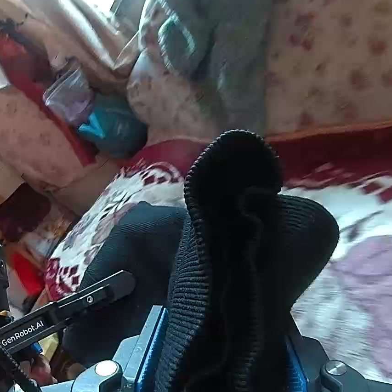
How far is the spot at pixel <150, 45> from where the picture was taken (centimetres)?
68.4 centimetres
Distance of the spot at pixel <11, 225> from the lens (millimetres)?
1267 millimetres
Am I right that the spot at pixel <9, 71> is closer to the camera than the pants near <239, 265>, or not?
No
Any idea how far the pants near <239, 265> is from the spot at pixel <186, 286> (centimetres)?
1.9 centimetres
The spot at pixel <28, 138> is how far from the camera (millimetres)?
1382 millimetres
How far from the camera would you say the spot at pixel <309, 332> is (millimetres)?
180 millimetres
